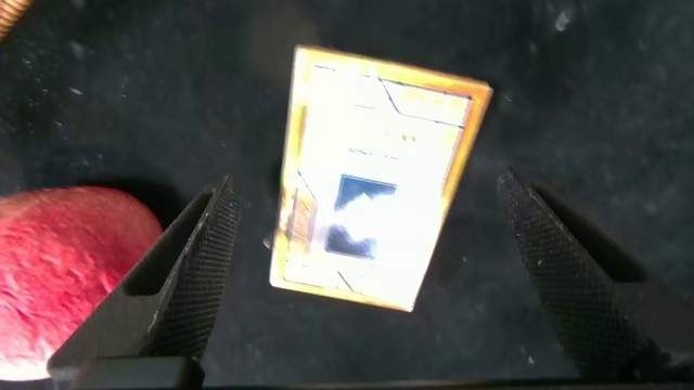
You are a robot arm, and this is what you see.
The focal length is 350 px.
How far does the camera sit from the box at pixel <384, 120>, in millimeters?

~117 mm

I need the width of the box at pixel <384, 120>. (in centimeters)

~6.3 cm

